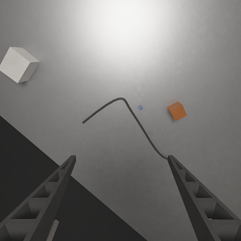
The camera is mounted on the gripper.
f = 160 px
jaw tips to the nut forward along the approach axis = 0.247 m
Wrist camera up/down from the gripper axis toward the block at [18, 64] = up
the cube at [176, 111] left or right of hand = right
